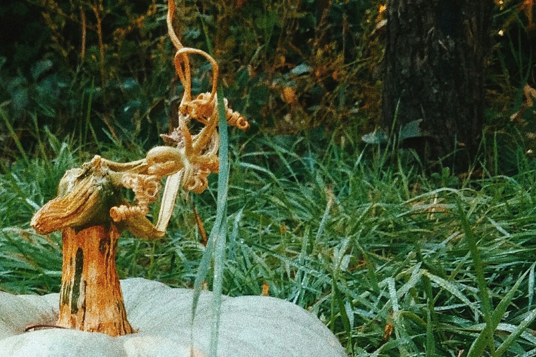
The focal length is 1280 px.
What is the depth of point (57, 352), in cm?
59.5
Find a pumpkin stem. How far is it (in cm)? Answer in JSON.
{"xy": [91, 282], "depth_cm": 68.3}
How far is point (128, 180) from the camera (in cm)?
66.8
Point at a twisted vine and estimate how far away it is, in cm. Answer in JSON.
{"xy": [160, 161], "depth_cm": 68.3}
